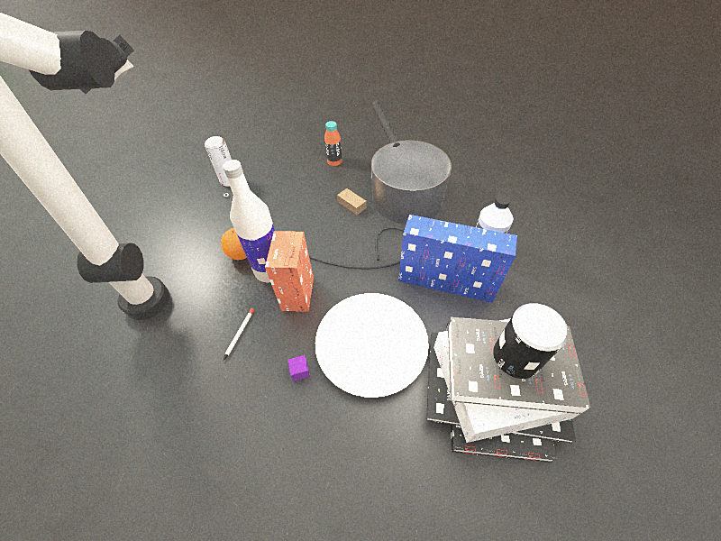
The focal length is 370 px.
1. Tell me the distance from the viewpoint to the can @ (218, 157). (Unit: mm)
977 mm.
2. Tell me the distance from the viewpoint to the cube @ (298, 368). (Unit: mm)
695 mm.
3. Tell me the distance from the viewpoint to the box @ (351, 201). (Unit: mm)
973 mm.
